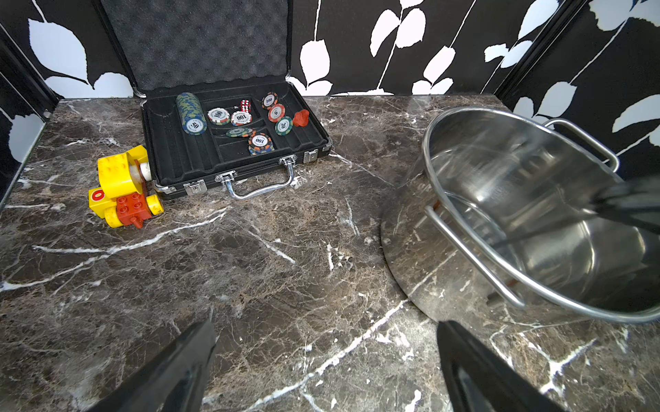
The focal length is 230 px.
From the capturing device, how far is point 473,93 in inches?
29.74

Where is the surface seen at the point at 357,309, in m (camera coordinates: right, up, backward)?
(0.045, -0.138, -0.312)

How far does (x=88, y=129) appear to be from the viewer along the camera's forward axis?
1.318 ft

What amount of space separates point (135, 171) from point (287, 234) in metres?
0.227

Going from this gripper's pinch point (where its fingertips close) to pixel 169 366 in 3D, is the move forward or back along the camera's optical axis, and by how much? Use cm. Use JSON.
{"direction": "back", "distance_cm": 2.5}

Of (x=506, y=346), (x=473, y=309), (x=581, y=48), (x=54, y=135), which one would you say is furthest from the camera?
(x=581, y=48)

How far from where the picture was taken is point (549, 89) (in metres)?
0.676

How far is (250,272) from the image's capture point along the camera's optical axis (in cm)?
31.7

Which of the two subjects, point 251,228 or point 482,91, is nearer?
point 251,228

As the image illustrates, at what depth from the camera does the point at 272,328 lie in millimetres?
284

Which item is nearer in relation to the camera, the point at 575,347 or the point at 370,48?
the point at 575,347

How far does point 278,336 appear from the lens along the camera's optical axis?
281 mm

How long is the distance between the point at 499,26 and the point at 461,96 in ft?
0.558

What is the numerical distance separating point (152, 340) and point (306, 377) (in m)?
0.176

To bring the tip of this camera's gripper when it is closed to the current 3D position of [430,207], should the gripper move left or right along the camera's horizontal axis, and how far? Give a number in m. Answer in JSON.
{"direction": "right", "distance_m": 0.103}

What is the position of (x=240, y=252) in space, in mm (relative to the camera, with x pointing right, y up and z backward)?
(-119, -70, -329)

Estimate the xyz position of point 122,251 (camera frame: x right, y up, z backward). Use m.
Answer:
(-0.265, -0.063, -0.304)

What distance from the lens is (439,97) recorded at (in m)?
0.674

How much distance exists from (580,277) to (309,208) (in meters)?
0.370

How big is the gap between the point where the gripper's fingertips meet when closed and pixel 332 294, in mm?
234

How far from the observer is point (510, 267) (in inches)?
7.41

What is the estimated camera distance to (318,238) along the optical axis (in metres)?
0.361

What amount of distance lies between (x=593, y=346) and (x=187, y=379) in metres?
0.533

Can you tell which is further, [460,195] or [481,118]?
[460,195]

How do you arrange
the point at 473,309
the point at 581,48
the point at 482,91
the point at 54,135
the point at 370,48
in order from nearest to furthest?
the point at 473,309 → the point at 54,135 → the point at 370,48 → the point at 581,48 → the point at 482,91

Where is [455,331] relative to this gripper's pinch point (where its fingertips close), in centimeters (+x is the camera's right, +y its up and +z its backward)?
(4.7, 0.6, 1.2)

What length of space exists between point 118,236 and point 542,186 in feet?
2.009
